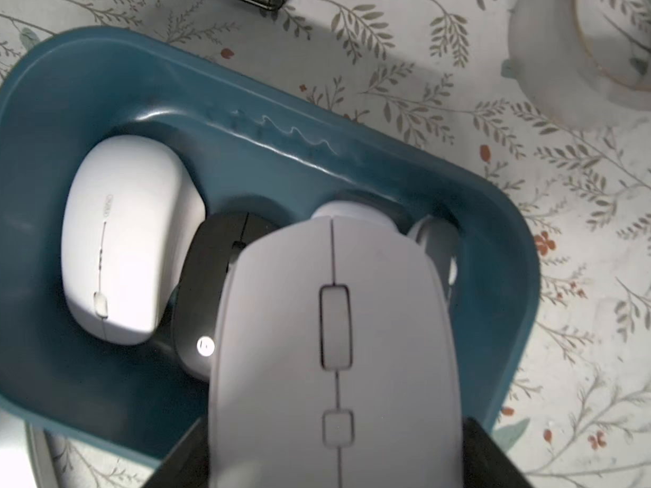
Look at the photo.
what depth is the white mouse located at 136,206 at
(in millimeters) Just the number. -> 180
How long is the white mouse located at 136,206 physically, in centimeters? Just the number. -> 11
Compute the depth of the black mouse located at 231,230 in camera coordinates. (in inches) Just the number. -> 8
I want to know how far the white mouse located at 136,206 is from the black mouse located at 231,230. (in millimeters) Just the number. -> 47
